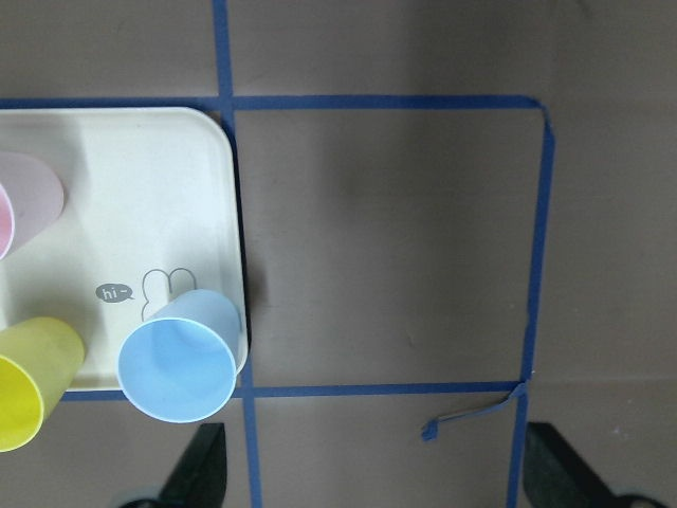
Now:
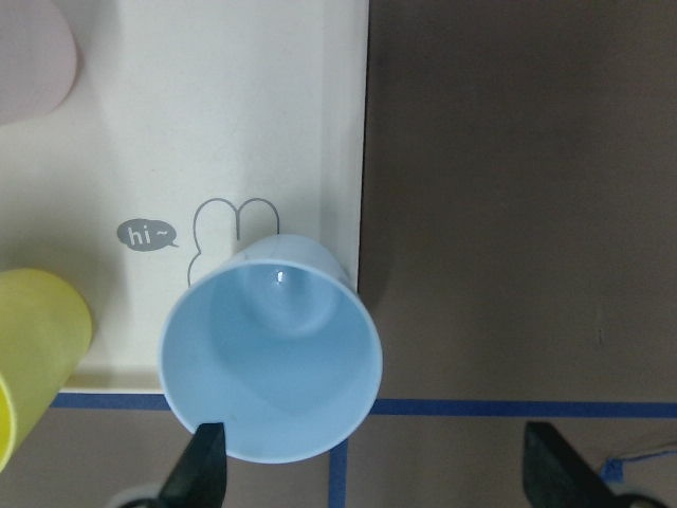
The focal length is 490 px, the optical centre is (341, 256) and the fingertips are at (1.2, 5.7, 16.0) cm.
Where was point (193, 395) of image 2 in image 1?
[139, 388]
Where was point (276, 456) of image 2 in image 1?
[185, 419]
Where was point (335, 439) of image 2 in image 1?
[216, 410]
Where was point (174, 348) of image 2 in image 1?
[126, 363]
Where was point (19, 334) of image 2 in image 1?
[41, 359]
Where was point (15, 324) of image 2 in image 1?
[38, 353]
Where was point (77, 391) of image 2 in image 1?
[77, 390]
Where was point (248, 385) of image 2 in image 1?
[175, 381]
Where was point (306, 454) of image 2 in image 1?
[201, 418]
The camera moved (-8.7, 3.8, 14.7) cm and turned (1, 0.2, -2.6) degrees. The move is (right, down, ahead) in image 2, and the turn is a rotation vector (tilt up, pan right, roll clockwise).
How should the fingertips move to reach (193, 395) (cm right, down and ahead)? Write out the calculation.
In image 1: (139, 388)
Lens distortion: small
Without the rotation = (139, 388) rotated by (-1, -0.2, 2.6) degrees = (130, 388)
Disparity in x = 130 − 193 = -63 px
Pixels from centre = 130 − 341 = -211 px
Depth = (focal length × move right − pixels from centre × move ahead) ÷ disparity = (490 × (-8.7) − (-211) × 14.7) ÷ (-63) = (-4263 − (-3101.7)) ÷ (-63) = -1161.3 ÷ (-63) = 18.4 cm
Right of the camera = (x − centre x) × depth ÷ focal length = (193 − 341) × 18.4 ÷ 490 = -5.6 cm
Down from the camera = (y − centre y) × depth ÷ focal length = (395 − 256) × 18.4 ÷ 490 = 5.2 cm
Offset = (right, down, depth) − fingertips = (-5.6, 5.2, 18.4) − (1.2, 5.7, 16.0) = (-6.8, -0.5, 2.4) cm
If I closed now, would that point be between the fingertips? no
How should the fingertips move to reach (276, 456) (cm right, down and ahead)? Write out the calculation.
In image 1: (185, 419)
Lens distortion: small
Without the rotation = (185, 419) rotated by (-1, -0.2, 2.6) degrees = (175, 421)
Disparity in x = 175 − 276 = -101 px
Pixels from centre = 175 − 341 = -166 px
Depth = (focal length × move right − pixels from centre × move ahead) ÷ disparity = (490 × (-8.7) − (-166) × 14.7) ÷ (-101) = (-4263 − (-2440.2)) ÷ (-101) = -1822.8 ÷ (-101) = 18.0 cm
Right of the camera = (x − centre x) × depth ÷ focal length = (276 − 341) × 18.0 ÷ 490 = -2.4 cm
Down from the camera = (y − centre y) × depth ÷ focal length = (456 − 256) × 18.0 ÷ 490 = 7.3 cm
Offset = (right, down, depth) − fingertips = (-2.4, 7.3, 18.0) − (1.2, 5.7, 16.0) = (-3.6, 1.6, 2.0) cm
If I closed now, would that point be between the fingertips? no
